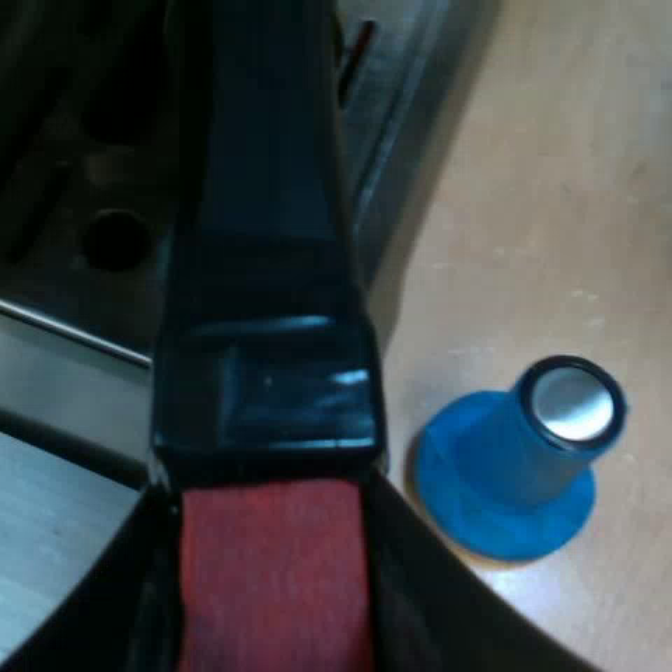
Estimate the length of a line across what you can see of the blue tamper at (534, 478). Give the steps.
Real size ≈ 4.8 cm
Opposite edges: (491, 391), (567, 542)
Apparent size = √((567 - 491)² + (542 - 391)²) = 169 px
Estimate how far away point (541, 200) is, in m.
0.300
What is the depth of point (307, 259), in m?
0.102
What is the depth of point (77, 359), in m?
0.218
